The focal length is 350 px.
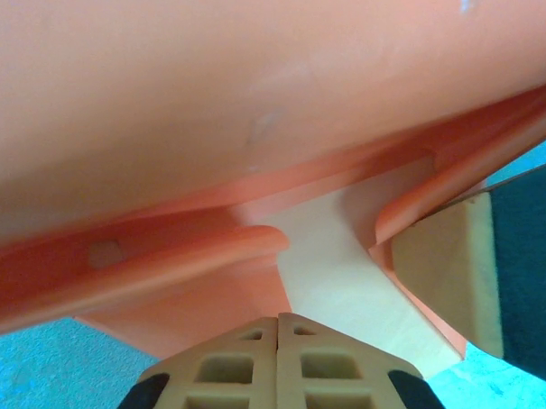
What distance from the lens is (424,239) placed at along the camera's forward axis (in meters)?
0.092

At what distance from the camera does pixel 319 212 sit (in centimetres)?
10.9

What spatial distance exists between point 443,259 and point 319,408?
0.154 ft

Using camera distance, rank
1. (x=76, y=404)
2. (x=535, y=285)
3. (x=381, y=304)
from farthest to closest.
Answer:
(x=381, y=304) → (x=76, y=404) → (x=535, y=285)

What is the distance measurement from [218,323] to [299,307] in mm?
24

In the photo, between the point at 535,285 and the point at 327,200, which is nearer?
the point at 535,285

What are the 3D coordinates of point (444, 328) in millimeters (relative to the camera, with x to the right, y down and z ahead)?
(57, 41, 116)

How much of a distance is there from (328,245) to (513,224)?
2.00 inches

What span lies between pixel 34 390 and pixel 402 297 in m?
0.106

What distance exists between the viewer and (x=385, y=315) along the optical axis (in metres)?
0.112

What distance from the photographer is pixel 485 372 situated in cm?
12.0

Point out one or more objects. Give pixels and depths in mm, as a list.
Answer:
- paper (346,273): 110 mm

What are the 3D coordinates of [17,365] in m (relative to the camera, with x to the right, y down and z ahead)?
(-0.064, 0.041, 0.088)

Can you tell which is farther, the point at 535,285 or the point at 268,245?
the point at 268,245

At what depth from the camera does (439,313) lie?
0.286 feet

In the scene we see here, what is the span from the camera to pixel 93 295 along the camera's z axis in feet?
0.247

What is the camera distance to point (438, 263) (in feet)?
0.284

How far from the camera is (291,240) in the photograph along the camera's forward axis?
10.6 cm
